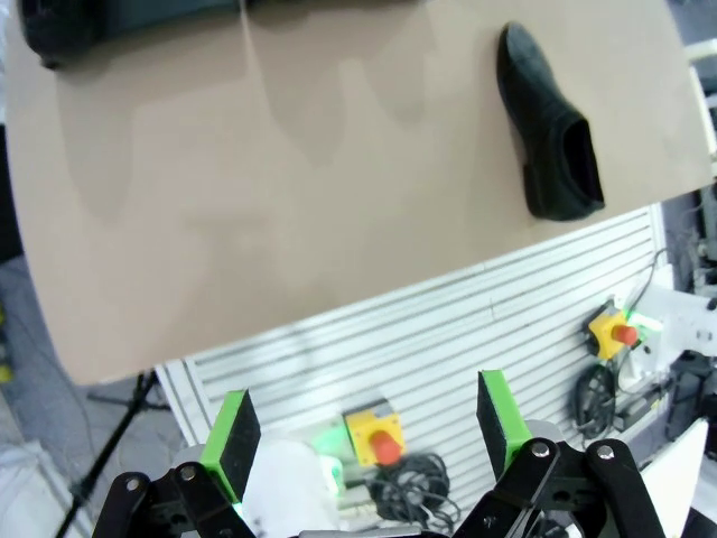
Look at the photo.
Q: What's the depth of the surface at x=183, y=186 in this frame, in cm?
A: About 38.5 cm.
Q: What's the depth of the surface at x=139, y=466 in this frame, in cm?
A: About 123.8 cm.
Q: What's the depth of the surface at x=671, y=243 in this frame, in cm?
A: About 181.3 cm.
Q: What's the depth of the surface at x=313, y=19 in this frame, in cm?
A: About 39.9 cm.
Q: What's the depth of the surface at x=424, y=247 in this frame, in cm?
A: About 46.4 cm.
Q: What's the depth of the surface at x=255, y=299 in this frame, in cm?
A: About 41.8 cm.
